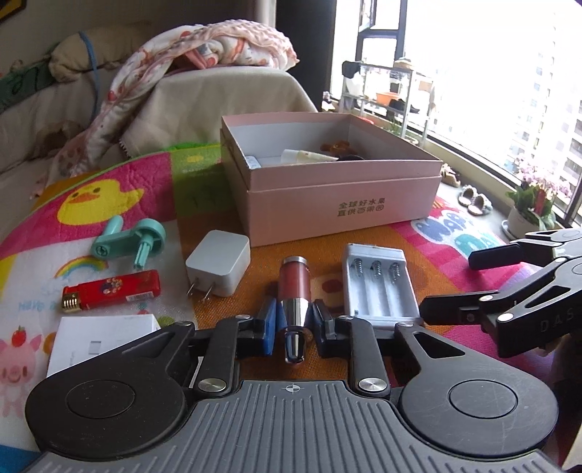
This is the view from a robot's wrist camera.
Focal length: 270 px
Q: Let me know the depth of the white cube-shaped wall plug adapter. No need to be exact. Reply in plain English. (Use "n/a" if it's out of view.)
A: Roughly 0.17 m.
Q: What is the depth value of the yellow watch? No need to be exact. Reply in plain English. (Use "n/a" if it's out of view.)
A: n/a
